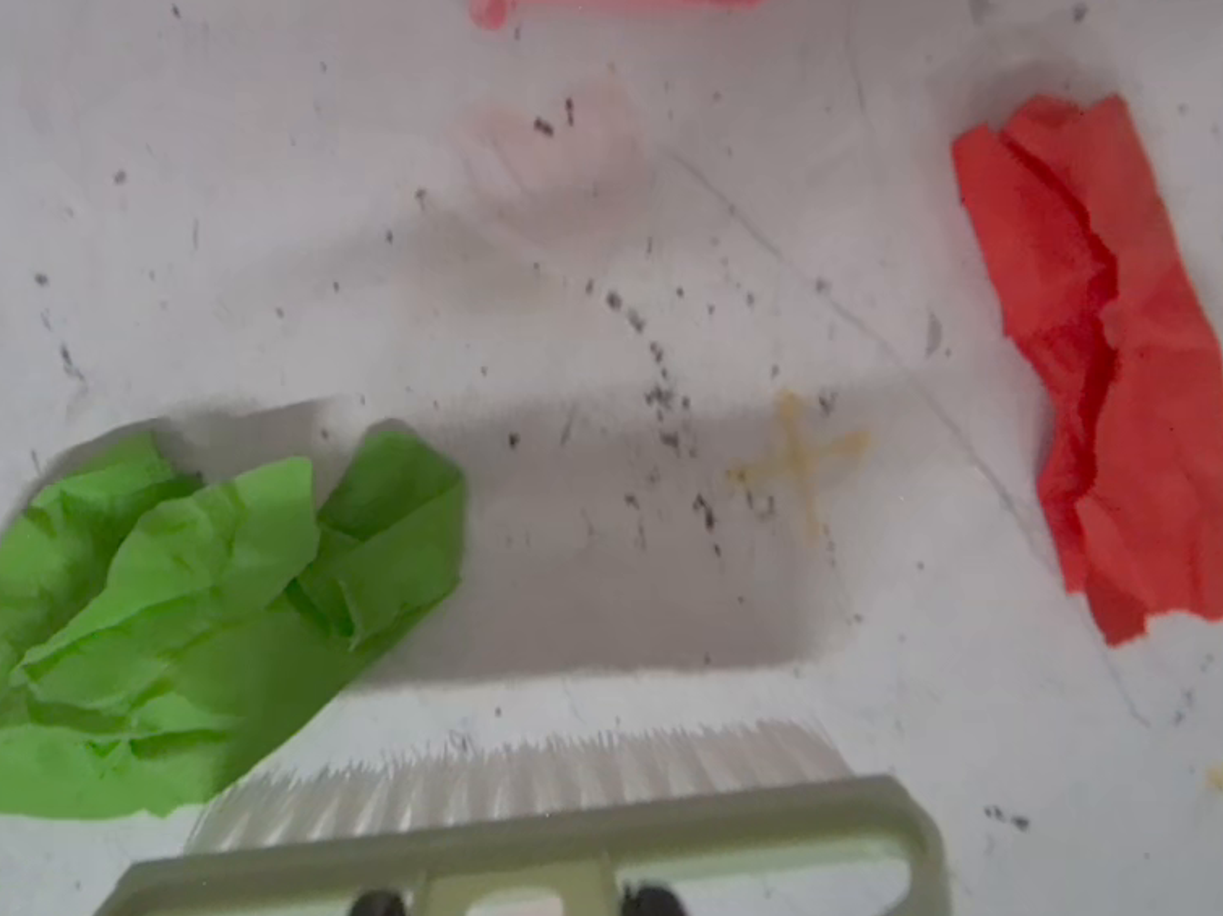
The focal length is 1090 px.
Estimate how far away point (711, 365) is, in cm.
19.7
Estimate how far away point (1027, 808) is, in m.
0.203
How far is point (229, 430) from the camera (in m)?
0.201
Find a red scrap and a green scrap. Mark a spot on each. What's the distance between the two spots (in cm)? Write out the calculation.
Red scrap: at (1059, 198), depth: about 18.0 cm
Green scrap: at (184, 610), depth: about 19.4 cm
Difference across the image: about 16.4 cm
Depth difference = 19.4 - 18.0 = 1.4 cm
Distance = sqrt(difference across the image^2 + depth difference^2) = sqrt(16.4^2 + 1.4^2) = 16.5 cm
